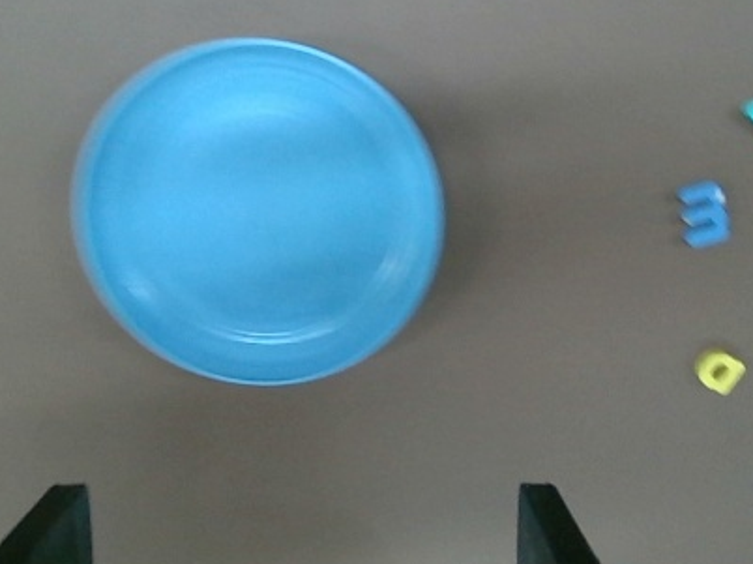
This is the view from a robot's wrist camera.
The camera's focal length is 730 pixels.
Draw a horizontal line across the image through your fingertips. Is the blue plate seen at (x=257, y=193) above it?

yes

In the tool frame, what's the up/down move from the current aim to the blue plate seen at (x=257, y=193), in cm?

up: 5.8

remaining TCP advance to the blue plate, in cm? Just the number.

25.5

